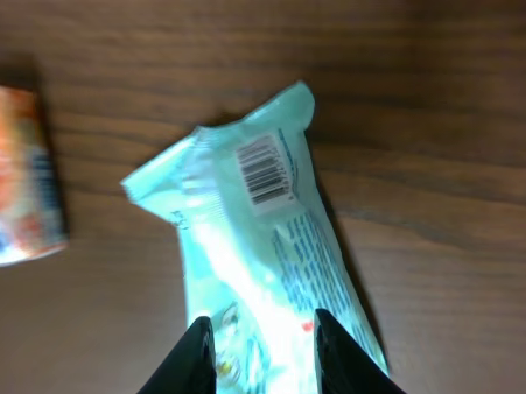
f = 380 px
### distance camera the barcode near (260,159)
148 mm

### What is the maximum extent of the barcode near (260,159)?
27 mm

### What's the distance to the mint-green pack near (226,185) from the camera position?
146 mm

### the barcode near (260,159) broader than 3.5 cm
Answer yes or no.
no

